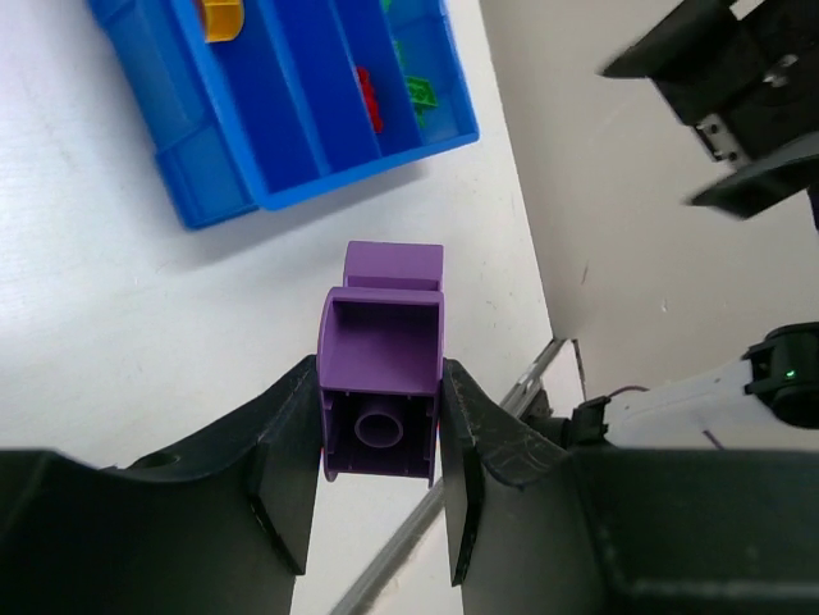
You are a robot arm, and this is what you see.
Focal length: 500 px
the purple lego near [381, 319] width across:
0.03 m
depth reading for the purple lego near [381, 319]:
0.15 m
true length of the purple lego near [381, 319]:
0.07 m
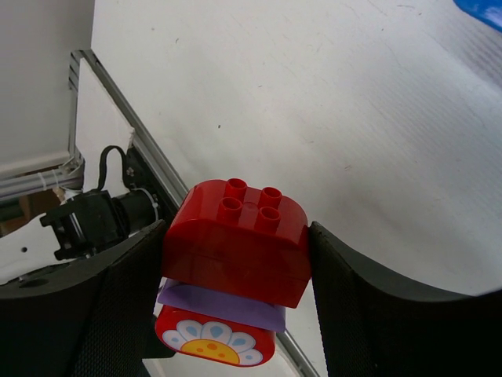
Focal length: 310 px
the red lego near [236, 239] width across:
0.06 m
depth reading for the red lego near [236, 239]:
0.12 m
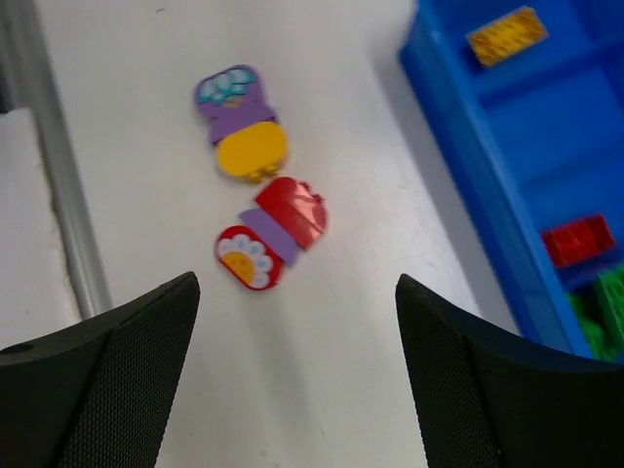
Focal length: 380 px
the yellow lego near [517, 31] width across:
0.04 m
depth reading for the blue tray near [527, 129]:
0.35 m
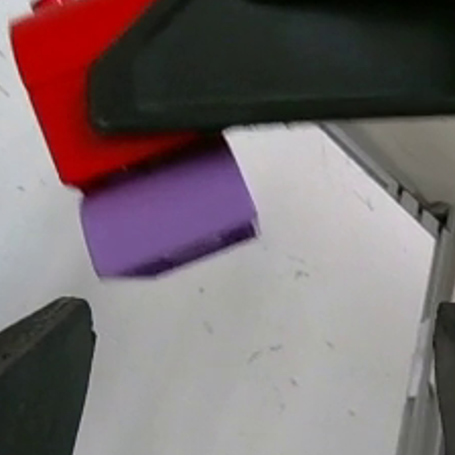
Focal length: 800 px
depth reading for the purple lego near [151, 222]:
0.15 m
